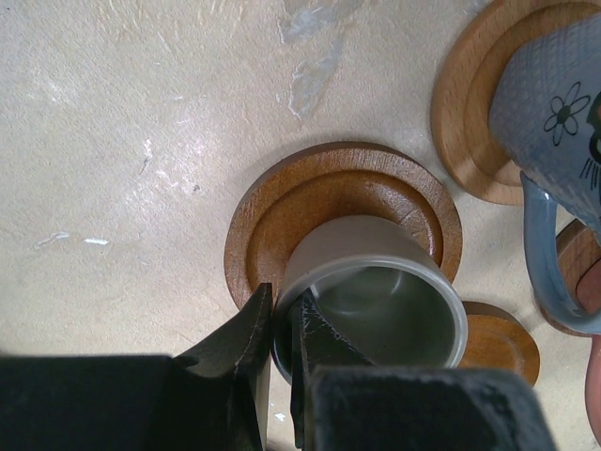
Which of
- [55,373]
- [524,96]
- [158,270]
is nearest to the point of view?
[55,373]

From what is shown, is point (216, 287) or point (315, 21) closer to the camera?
point (315, 21)

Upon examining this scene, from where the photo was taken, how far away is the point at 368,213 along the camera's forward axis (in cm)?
16.0

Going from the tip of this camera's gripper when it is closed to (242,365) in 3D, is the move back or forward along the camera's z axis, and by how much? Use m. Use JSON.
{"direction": "back", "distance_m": 0.079}

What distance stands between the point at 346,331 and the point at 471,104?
109 millimetres

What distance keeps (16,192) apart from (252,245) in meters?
0.100

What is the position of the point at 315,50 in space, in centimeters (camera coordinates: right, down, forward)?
(0.4, -6.7, 13.6)

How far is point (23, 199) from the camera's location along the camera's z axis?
15.2 centimetres

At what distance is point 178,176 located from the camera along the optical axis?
153mm

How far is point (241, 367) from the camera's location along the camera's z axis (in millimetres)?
66

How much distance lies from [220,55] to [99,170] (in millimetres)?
68

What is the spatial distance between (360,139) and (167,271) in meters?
0.107

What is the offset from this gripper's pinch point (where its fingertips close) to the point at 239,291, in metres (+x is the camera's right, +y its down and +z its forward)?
(-0.022, 0.004, 0.022)

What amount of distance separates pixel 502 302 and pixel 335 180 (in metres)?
0.125

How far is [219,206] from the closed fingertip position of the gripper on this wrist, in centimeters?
4.7

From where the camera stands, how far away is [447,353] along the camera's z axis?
13.0 cm

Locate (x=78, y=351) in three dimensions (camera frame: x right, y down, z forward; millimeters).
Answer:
(-120, 65, 191)

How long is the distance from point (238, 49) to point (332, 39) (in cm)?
3.5

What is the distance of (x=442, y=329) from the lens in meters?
0.134

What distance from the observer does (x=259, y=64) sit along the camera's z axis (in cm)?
13.6

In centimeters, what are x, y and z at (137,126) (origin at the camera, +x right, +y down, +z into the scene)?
(-6.6, -4.0, 14.2)

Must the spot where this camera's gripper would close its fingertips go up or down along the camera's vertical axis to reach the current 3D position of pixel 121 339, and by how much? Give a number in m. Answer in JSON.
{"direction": "down", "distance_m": 0.033}

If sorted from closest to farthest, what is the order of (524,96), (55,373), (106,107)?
(55,373), (524,96), (106,107)

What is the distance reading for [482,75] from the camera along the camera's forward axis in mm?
139

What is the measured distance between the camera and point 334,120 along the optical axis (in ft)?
0.486

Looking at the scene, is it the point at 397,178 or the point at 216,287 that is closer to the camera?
the point at 397,178

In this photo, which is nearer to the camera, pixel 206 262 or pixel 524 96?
pixel 524 96
